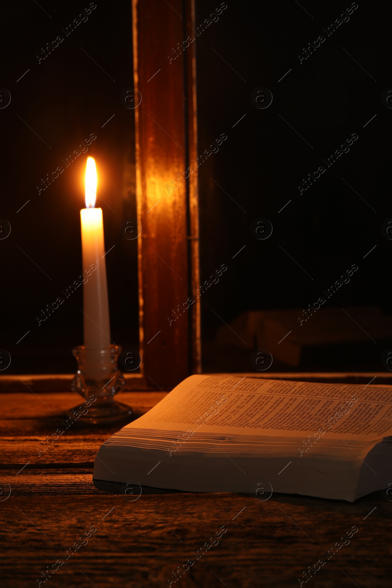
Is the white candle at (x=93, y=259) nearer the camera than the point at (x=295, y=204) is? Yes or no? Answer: yes
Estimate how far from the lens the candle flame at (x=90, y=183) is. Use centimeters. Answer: 68.9 centimeters
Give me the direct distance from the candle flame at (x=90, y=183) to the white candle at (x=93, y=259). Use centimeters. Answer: 6.8 centimeters
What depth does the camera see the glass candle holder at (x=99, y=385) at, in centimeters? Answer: 68.6 centimeters
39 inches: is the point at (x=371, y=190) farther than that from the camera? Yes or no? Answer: no
